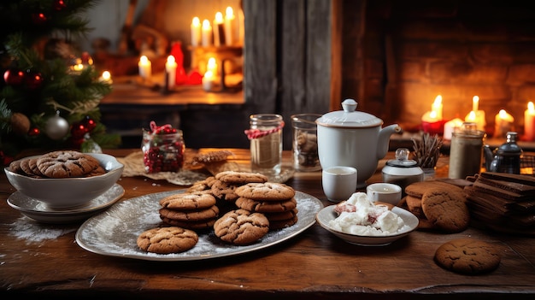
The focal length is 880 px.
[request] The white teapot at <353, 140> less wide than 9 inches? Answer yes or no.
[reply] Yes.
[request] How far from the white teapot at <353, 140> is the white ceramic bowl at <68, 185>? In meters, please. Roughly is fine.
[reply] That's roughly 0.46 meters.
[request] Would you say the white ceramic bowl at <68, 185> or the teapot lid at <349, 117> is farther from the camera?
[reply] Looks like the teapot lid.
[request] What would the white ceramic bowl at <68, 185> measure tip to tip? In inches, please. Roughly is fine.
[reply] It's about 6 inches long.
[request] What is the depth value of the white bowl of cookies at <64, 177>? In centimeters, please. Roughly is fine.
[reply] Approximately 125 centimeters.
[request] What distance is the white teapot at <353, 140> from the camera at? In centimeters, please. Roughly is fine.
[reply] Close to 143 centimeters.
